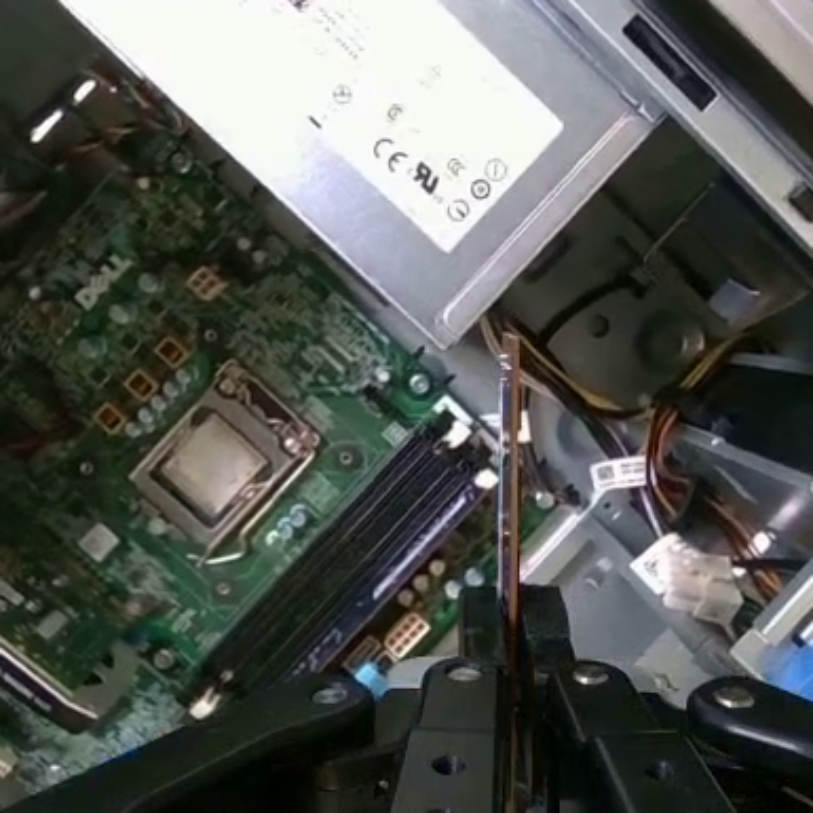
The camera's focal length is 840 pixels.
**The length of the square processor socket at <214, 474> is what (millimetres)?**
67 millimetres

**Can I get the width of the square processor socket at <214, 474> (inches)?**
1.9 inches

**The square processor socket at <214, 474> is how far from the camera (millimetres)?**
341 millimetres

